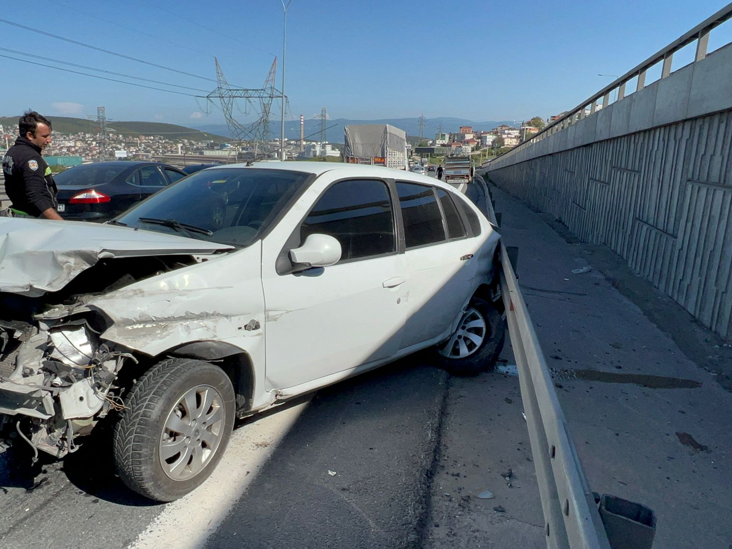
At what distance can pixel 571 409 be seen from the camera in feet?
15.4

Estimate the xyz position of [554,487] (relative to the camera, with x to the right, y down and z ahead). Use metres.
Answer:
(0.72, 0.81, 2.30)

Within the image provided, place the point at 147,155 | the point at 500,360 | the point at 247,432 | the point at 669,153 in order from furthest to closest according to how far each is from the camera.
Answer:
the point at 147,155 > the point at 669,153 > the point at 500,360 > the point at 247,432

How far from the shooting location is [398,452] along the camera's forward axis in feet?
12.4

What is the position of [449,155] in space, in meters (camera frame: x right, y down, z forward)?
(10.34, -15.02, 74.53)

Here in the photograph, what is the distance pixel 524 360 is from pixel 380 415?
1243mm

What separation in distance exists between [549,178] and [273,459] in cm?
1995

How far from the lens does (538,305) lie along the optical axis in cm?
785

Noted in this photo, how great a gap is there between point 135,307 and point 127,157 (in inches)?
1177

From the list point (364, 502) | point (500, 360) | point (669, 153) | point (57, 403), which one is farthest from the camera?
point (669, 153)

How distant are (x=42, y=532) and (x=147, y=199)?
2.50m

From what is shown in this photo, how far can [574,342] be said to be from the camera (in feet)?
20.9

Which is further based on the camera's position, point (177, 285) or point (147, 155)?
point (147, 155)

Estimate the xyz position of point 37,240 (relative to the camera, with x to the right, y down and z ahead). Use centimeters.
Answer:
(-173, -18, 294)

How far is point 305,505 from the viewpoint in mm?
3136

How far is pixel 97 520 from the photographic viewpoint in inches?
113

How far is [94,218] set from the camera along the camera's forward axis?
29.7ft

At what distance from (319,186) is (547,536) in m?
2.43

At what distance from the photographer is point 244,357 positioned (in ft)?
10.7

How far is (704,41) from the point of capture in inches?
306

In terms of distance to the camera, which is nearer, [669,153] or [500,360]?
[500,360]

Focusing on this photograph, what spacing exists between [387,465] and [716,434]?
2547mm
